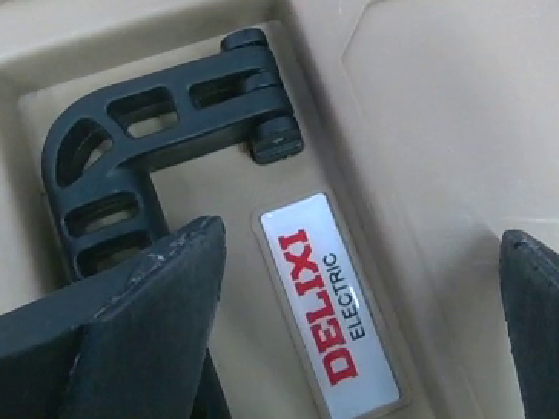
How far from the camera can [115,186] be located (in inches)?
6.27

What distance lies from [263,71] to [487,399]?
10.2 cm

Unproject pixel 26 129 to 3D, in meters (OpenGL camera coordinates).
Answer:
(-0.071, 0.023, -0.179)

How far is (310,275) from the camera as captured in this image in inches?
5.93

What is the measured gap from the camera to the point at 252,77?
6.45 inches

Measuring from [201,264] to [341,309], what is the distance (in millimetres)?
36

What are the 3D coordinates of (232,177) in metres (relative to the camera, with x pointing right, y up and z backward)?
(-0.012, 0.009, -0.157)

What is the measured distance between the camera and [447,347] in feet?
0.459

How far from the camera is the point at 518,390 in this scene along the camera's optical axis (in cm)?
13.8

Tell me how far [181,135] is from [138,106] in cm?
1.8

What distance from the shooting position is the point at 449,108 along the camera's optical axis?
0.162 m

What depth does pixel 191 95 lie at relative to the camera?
0.165 m

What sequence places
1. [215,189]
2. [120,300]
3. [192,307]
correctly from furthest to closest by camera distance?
[215,189] → [192,307] → [120,300]

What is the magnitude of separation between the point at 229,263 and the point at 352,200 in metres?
0.034

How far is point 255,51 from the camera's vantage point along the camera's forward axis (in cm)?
16.6

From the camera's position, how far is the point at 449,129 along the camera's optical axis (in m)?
0.161

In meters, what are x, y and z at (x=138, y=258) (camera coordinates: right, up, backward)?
(-0.027, -0.009, -0.121)

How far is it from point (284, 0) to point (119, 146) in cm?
6.2

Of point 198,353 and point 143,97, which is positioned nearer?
point 198,353

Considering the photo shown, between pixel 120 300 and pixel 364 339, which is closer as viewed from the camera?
pixel 120 300

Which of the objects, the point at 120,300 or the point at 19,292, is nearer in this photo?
the point at 120,300

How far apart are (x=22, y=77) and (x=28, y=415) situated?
0.126m

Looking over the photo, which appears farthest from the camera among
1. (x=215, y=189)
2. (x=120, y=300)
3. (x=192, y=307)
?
(x=215, y=189)
